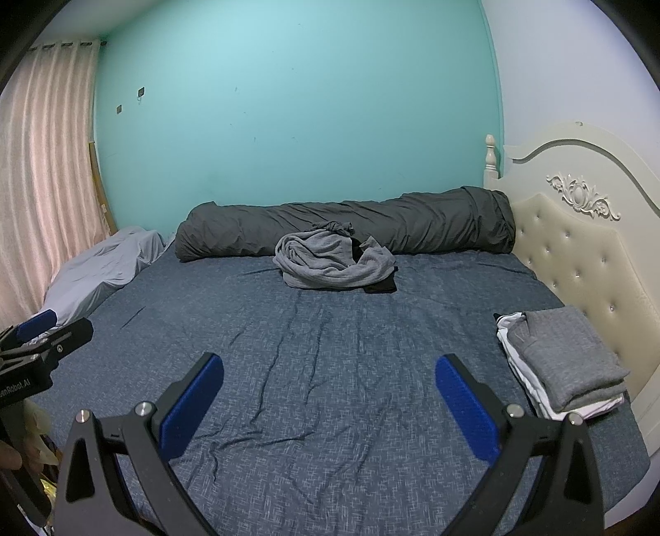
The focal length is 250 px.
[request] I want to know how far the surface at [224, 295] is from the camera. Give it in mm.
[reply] Approximately 911 mm.
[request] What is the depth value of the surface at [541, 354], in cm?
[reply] 37.2 cm or so.
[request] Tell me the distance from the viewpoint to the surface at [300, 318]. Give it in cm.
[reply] The camera is 78.3 cm from the surface at [300, 318].
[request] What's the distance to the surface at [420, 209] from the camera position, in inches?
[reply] Maybe 43.6 in.
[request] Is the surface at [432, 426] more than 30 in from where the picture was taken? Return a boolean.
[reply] false
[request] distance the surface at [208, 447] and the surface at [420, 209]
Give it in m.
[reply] About 1.197 m.
